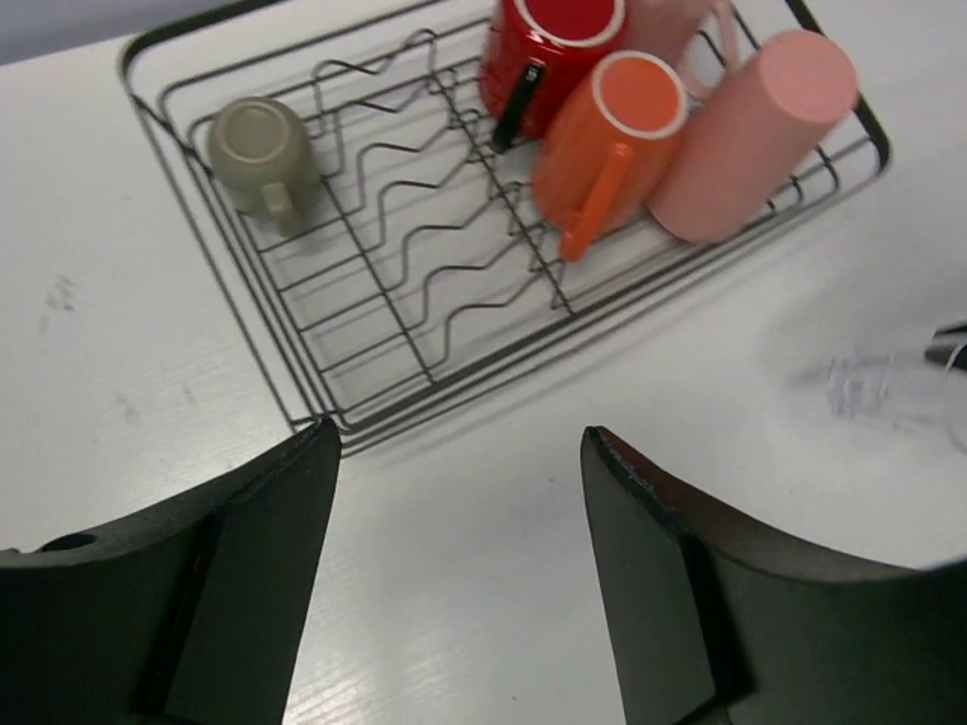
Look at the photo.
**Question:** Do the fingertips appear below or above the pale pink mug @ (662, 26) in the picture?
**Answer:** In the picture, the fingertips are below the pale pink mug @ (662, 26).

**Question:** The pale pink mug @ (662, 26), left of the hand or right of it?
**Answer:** Easy: right.

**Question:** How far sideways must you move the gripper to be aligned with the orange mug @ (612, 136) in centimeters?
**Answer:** Best guess: 7.7 cm to the right.

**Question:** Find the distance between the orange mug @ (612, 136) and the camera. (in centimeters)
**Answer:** About 33.1 cm.

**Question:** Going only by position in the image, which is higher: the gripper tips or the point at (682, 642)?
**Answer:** In the image, the gripper tips appear higher than the point at (682, 642).

